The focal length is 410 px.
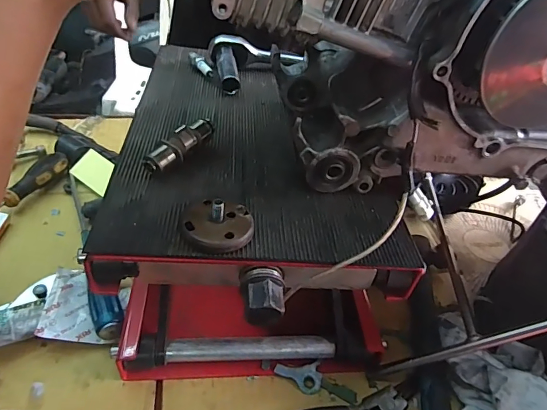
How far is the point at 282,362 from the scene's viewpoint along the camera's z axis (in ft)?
1.236

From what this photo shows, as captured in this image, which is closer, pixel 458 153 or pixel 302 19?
pixel 302 19

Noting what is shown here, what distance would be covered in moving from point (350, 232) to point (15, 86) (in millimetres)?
222

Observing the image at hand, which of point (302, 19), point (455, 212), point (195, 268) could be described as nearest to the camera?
point (302, 19)

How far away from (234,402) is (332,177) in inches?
8.21

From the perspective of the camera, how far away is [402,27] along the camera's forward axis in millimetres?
286

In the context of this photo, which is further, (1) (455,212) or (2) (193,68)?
(1) (455,212)

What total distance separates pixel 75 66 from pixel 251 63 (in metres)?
1.828

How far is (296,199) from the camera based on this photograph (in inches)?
12.65

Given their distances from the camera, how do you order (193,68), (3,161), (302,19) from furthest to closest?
(193,68)
(302,19)
(3,161)

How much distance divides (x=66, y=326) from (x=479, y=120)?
393mm

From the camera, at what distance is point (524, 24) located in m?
0.255

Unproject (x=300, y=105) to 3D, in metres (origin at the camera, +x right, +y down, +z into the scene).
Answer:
(0.028, -0.102, 0.420)

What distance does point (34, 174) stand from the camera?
510mm

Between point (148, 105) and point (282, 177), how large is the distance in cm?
16.2

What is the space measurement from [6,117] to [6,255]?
31.3 centimetres

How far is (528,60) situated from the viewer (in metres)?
0.257

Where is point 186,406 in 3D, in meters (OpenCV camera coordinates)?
(-0.073, 0.170, 0.347)

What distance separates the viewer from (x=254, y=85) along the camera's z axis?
46.6cm

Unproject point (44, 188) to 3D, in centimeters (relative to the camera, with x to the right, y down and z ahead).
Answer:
(-29.2, -2.2, 52.6)

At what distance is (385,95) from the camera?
30.8 centimetres

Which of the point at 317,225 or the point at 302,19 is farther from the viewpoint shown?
the point at 317,225

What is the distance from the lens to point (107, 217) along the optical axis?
283mm
